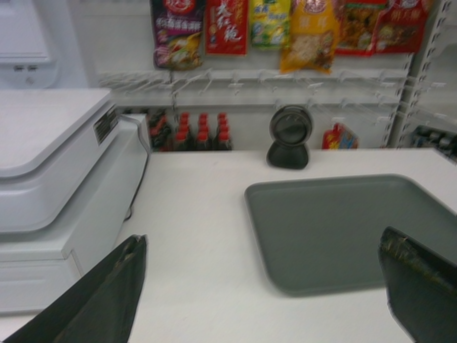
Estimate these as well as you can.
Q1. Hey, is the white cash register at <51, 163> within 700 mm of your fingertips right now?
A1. yes

